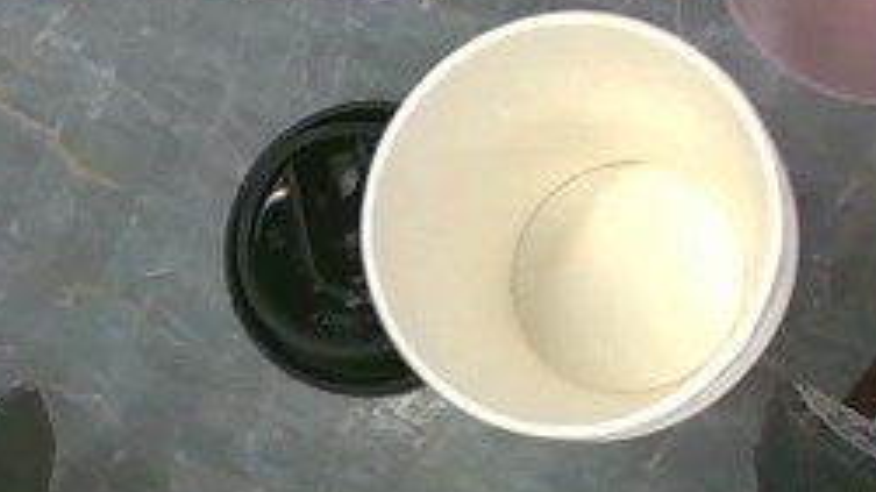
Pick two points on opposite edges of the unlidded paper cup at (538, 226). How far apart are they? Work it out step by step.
Real size ~ 8.9 cm
Edge pixels: (364, 226), (793, 226)
Size in pixels = 793 - 364 = 429 px
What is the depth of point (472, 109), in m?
0.309
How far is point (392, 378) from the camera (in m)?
0.401
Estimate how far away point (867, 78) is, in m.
0.362
